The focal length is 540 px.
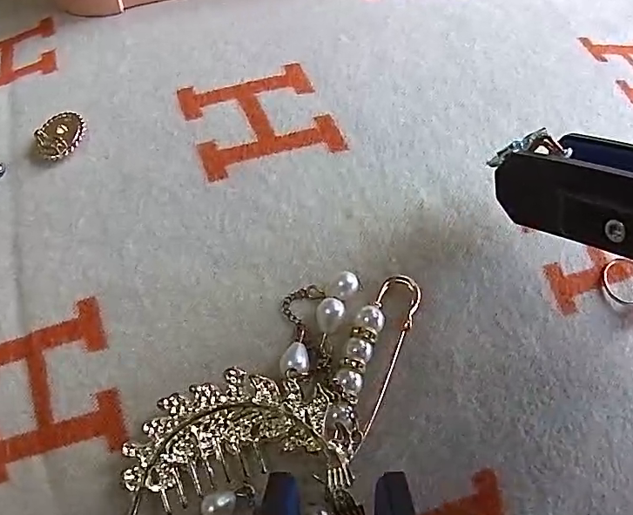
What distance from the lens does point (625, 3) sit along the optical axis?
0.234 metres

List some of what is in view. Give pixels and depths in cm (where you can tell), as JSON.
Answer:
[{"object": "pearl pin", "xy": [361, 349], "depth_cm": 13.7}, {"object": "gold hair comb", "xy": [235, 437], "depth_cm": 12.8}, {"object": "ring", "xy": [622, 288]}, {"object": "gold button brooch", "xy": [61, 136], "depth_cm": 16.7}]

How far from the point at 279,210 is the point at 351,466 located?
77mm

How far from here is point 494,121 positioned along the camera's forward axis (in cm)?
18.2

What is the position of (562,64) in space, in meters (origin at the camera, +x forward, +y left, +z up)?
(0.201, -0.102, 0.086)

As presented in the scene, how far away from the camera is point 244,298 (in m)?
0.147

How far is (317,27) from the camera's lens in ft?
0.658

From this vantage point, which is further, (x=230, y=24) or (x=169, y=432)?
(x=230, y=24)

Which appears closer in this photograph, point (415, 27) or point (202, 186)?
point (202, 186)

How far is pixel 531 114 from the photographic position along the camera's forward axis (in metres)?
0.185

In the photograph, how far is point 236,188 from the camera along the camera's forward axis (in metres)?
0.164

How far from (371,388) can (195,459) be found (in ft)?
0.162

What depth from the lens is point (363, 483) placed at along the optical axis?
0.126 metres

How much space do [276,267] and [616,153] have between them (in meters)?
0.099

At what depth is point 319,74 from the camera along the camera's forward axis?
0.188 m

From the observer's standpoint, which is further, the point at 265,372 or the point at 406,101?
the point at 406,101

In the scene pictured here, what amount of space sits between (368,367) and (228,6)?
15.9 cm

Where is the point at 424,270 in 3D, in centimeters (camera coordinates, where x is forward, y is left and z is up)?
(15.3, -3.1, -0.3)
